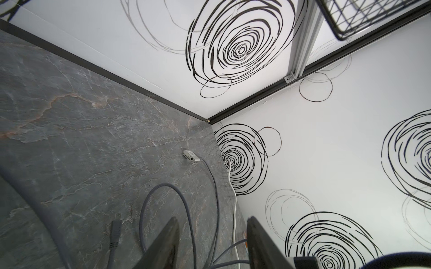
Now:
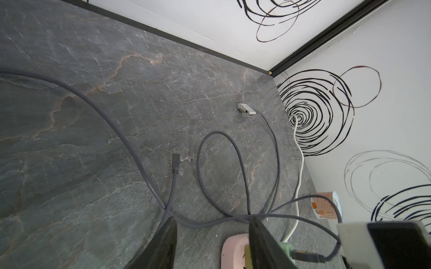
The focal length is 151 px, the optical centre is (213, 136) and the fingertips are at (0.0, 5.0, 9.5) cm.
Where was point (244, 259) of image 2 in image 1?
out of view
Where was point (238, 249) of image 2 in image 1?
out of view
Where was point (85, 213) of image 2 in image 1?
out of view
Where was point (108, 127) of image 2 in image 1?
[13, 193]
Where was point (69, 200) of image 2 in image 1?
out of view
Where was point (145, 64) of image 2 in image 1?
[85, 106]
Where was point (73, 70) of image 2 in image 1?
out of view
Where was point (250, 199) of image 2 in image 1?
[196, 253]
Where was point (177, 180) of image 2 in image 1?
[115, 254]
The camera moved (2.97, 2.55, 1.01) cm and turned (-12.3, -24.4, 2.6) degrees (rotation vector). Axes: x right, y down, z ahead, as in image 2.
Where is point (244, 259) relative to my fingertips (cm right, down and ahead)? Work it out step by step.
In image 1: out of view, so can't triangulate
Depth ≈ 21.8 cm
Right of the camera ≈ 4.5 cm
Down from the camera ≈ 16.8 cm
Offset = (right, down, depth) - fingertips = (4.5, 16.8, 21.8) - (0.0, 5.0, 9.5) = (4.5, 11.8, 12.3) cm
Between the fingers? no
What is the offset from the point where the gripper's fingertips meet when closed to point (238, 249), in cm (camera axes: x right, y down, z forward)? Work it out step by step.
In image 1: out of view, so can't triangulate
Depth ≈ 21.8 cm
Right of the camera ≈ 3.6 cm
Down from the camera ≈ 15.4 cm
Offset = (right, down, depth) - fingertips = (3.6, 15.4, 21.8) - (0.0, 5.0, 9.5) = (3.6, 10.4, 12.3) cm
Between the fingers? no
